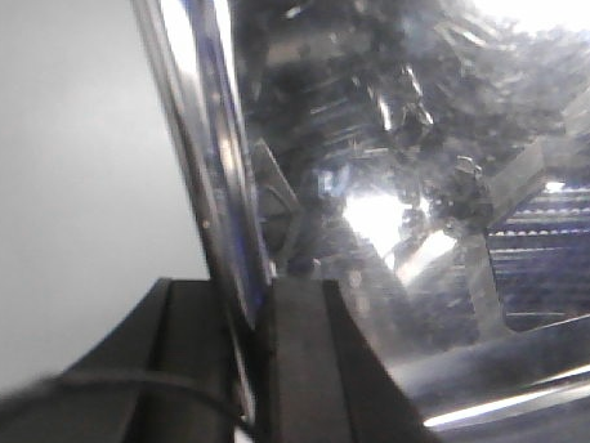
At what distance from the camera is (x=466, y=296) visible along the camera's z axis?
21.2 centimetres

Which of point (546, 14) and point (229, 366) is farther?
point (546, 14)

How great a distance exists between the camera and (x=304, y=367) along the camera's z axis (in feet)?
0.288

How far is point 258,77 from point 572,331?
13.3cm

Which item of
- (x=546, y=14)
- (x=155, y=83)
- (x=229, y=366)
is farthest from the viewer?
(x=155, y=83)

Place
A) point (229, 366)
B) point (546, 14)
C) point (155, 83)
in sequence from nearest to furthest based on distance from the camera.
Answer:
point (229, 366) < point (546, 14) < point (155, 83)

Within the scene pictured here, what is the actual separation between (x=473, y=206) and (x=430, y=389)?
0.065 meters

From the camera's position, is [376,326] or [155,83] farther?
[155,83]

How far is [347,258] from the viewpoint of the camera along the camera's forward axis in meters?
0.202

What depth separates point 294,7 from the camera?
16.4cm

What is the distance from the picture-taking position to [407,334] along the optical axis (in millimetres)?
217

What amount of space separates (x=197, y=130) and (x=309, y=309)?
6.9cm

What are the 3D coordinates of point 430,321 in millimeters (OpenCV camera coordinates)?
(44, 32, 216)

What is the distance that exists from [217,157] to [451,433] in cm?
12.3

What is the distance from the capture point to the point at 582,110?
7.47 inches

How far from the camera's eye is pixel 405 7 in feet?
0.555

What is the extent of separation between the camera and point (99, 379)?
77 millimetres

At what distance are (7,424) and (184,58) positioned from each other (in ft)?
0.398

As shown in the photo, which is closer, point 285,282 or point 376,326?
point 285,282

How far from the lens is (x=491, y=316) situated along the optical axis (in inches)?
8.41

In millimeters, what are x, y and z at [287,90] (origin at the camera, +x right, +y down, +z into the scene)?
(-2, -36, 173)

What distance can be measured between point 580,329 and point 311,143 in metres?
0.112

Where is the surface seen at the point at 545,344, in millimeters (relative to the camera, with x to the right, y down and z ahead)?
(80, 39, 218)
